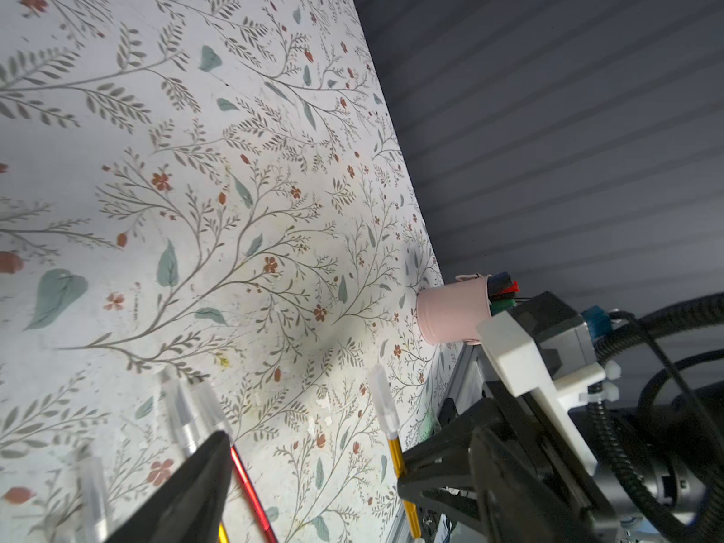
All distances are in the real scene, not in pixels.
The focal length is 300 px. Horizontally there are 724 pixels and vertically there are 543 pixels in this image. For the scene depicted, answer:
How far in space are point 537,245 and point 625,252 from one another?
5.08 inches

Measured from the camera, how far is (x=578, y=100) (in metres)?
0.507

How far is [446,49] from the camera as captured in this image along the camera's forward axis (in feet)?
1.858

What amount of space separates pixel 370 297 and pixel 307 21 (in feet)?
1.201

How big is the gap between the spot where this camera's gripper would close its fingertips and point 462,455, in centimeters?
13.6

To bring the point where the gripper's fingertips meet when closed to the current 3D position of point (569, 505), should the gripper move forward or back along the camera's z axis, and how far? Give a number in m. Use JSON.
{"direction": "forward", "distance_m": 0.073}

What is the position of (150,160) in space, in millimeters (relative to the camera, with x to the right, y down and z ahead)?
(-153, -75, 211)

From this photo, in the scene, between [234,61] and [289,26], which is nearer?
[234,61]

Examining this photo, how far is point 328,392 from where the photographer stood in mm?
311

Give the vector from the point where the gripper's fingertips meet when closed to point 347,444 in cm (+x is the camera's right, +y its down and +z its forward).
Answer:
(-1.2, 12.0, 22.4)

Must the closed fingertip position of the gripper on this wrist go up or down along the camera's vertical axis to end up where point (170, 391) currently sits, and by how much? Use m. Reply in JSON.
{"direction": "down", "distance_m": 0.023}

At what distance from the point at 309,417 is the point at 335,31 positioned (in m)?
0.519

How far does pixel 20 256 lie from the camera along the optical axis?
14.9 centimetres

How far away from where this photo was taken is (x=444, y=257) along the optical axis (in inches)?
27.20

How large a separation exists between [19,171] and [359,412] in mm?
332

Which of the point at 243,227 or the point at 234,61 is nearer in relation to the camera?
the point at 243,227

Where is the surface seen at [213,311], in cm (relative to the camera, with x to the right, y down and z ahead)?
(-11.5, 2.9, 22.8)

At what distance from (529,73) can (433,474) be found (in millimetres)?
590

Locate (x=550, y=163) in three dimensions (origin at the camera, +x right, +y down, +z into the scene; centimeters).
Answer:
(32.7, -17.6, 54.9)

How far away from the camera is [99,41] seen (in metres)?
0.198

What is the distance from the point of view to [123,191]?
193 millimetres

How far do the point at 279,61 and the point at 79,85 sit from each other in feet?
0.727

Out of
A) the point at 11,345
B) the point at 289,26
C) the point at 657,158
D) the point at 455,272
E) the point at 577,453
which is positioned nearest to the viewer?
the point at 11,345

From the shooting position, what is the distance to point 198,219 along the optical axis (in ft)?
0.763

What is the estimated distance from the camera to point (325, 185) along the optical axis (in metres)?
0.378

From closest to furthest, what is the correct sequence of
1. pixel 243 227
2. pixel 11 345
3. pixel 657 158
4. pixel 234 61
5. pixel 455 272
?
pixel 11 345 → pixel 243 227 → pixel 234 61 → pixel 657 158 → pixel 455 272
